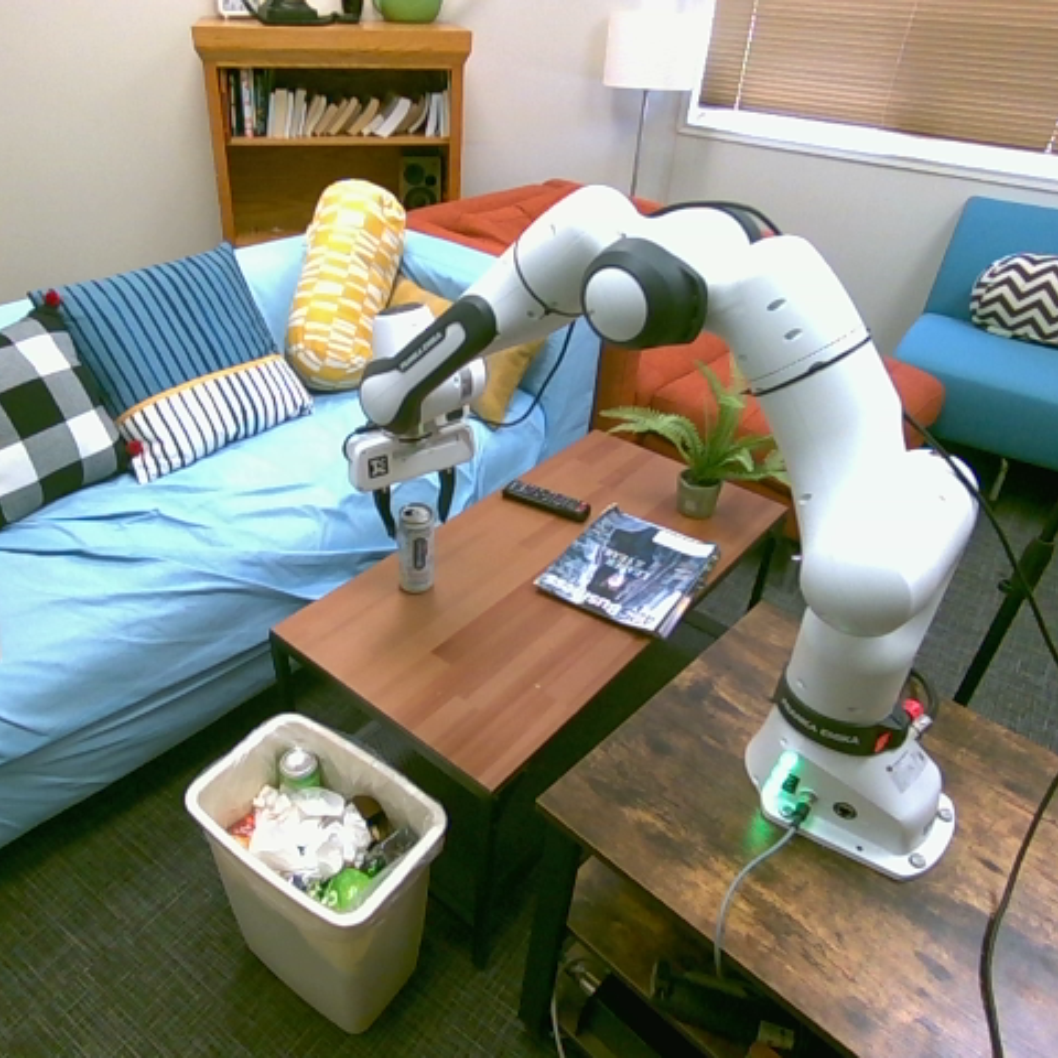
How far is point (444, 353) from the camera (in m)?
1.01
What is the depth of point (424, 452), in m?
1.29
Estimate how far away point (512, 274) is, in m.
0.95
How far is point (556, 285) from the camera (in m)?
0.92
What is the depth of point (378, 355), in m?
1.20
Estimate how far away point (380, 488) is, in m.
1.29
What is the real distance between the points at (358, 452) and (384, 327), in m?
0.18
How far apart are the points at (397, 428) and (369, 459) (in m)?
0.16
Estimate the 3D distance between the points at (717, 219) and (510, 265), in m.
0.22
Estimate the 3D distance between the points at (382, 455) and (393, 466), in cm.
2.5
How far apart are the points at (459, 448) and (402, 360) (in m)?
0.29
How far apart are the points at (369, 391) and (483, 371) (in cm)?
16.1
